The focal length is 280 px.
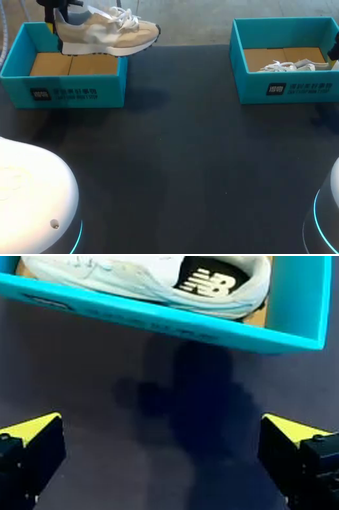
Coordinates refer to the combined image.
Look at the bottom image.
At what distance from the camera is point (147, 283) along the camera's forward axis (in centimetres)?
22.9

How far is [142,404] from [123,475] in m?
0.104

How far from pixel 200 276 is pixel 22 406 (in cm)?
28.9

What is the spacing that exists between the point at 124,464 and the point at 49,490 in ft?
0.415

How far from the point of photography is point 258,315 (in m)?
0.344

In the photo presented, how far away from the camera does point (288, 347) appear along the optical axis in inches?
9.07

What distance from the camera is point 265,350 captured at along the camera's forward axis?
0.295 meters

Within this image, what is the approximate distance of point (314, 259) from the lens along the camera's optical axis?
22.3cm

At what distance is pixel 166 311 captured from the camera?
0.663ft

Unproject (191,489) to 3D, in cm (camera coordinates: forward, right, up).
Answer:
(36.4, 3.0, -15.1)

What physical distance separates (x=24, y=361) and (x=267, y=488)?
15.26 inches

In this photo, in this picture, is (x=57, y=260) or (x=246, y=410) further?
(x=246, y=410)

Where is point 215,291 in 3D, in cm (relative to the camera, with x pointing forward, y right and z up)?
(29.1, 5.2, 10.0)

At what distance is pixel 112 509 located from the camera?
0.362 meters

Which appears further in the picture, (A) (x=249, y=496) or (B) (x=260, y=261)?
(A) (x=249, y=496)

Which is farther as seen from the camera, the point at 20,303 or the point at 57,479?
the point at 57,479

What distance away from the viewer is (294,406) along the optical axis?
0.359m
